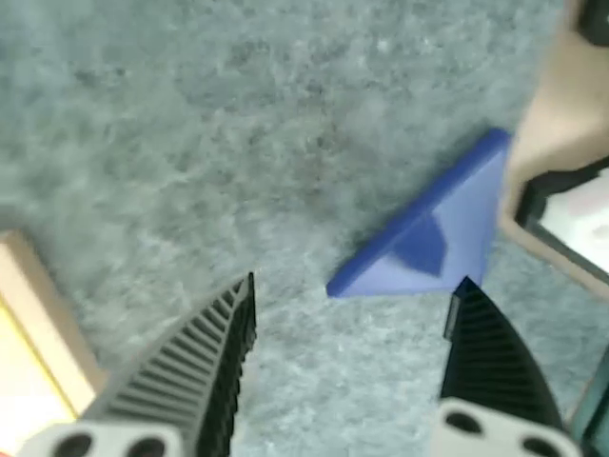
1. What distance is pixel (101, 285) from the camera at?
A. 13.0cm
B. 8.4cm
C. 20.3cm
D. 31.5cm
A
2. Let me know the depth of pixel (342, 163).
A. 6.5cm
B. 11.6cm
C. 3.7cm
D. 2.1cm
B
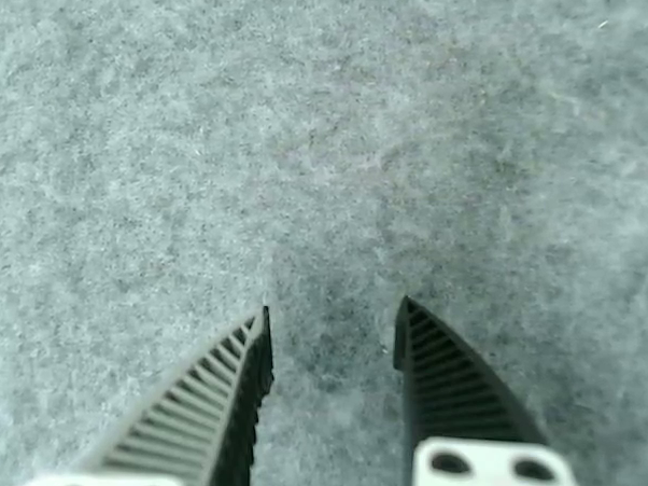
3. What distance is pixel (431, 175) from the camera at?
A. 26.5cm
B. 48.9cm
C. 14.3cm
C
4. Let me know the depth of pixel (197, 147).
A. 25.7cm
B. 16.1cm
B
